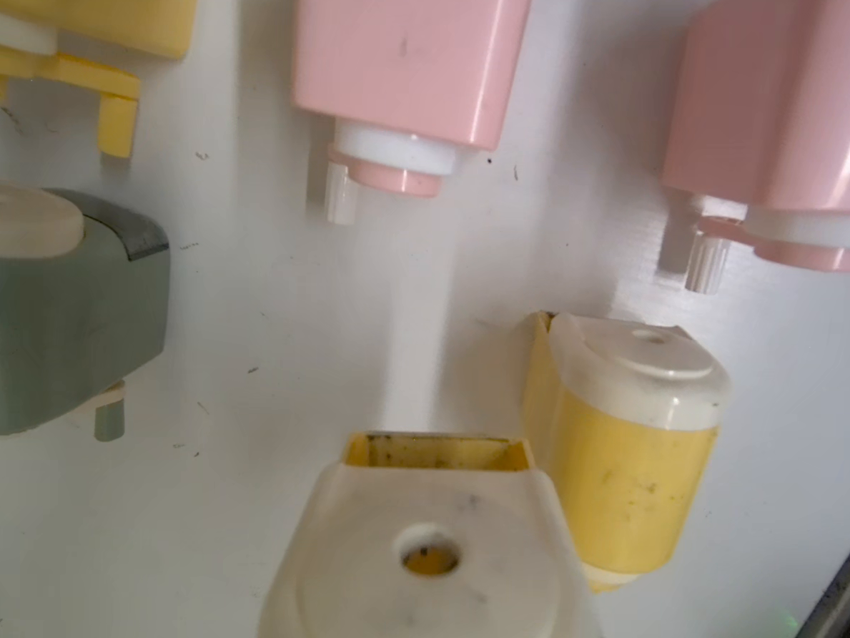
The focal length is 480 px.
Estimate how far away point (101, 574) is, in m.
0.282
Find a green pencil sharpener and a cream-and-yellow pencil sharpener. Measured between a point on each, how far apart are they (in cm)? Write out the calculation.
Green pencil sharpener: at (14, 283), depth: about 14.0 cm
Cream-and-yellow pencil sharpener: at (629, 390), depth: about 12.4 cm
Offset in the image plane: about 17.6 cm
Depth offset = 14.0 - 12.4 = 1.6 cm
Total distance = sqrt(offset in the image plane^2 + depth offset^2) = sqrt(17.6^2 + 1.6^2) = 17.7 cm
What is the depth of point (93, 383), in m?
0.177
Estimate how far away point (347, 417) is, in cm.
22.7
